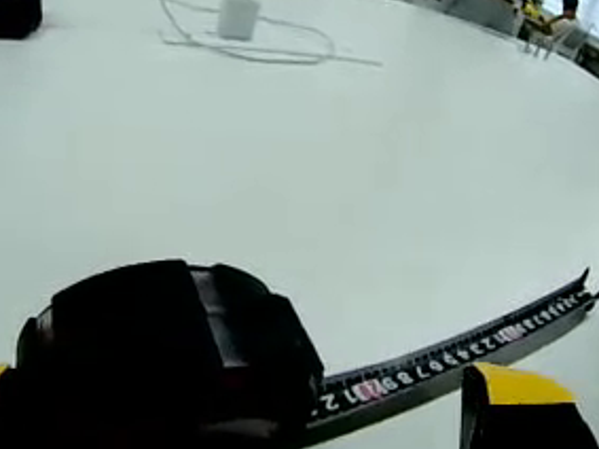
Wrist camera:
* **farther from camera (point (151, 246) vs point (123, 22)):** point (123, 22)
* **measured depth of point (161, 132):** 0.313 m
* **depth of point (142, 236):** 0.231 m
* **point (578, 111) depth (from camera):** 0.819 m
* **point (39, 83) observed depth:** 0.318 m
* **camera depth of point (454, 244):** 0.304 m
